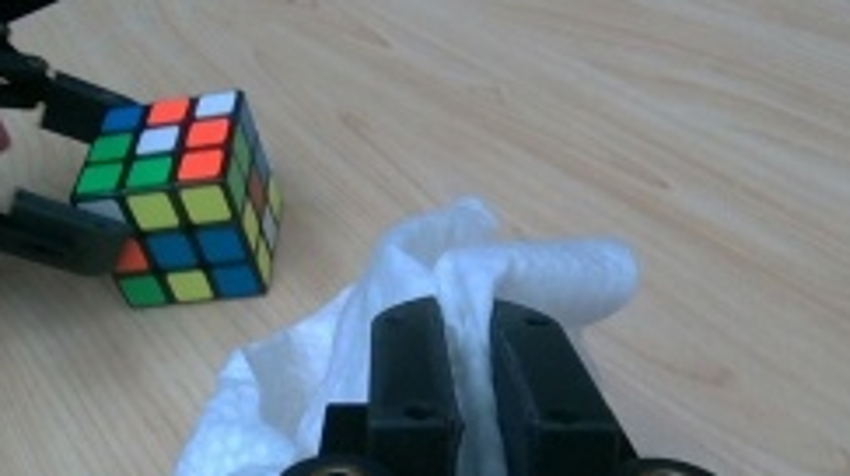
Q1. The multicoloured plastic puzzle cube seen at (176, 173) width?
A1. Roughly 0.071 metres

